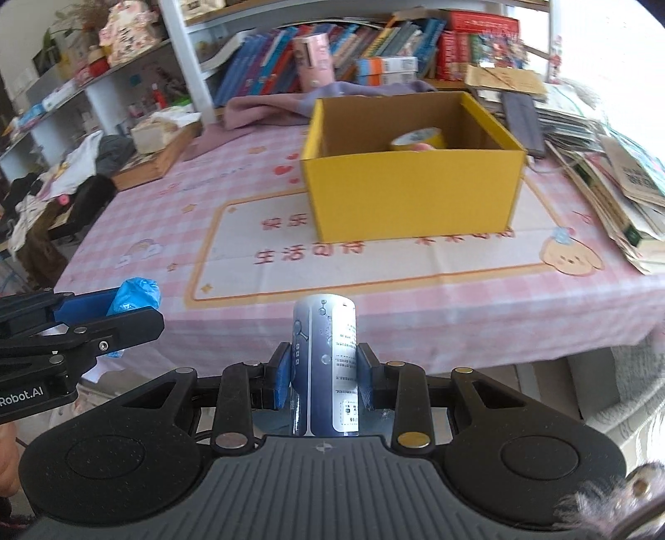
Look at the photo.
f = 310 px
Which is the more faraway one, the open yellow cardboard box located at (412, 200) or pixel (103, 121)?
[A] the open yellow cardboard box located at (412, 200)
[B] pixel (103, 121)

B

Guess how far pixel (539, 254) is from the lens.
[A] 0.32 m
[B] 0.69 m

A

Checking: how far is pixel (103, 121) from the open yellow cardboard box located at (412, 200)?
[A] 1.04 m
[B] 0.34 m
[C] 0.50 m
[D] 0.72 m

A

